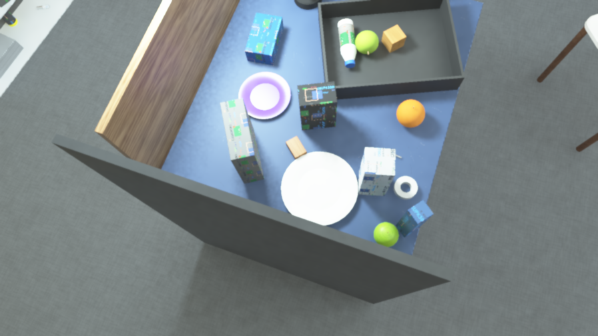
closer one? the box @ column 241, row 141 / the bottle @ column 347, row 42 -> box
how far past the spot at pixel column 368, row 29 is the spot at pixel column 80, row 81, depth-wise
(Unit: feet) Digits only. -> 2.9
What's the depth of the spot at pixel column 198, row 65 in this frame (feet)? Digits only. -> 4.6
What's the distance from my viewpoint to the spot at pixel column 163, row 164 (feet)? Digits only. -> 4.5
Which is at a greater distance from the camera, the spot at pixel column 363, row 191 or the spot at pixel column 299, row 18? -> spot at pixel column 299, row 18
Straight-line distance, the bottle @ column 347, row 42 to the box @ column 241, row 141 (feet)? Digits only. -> 1.6
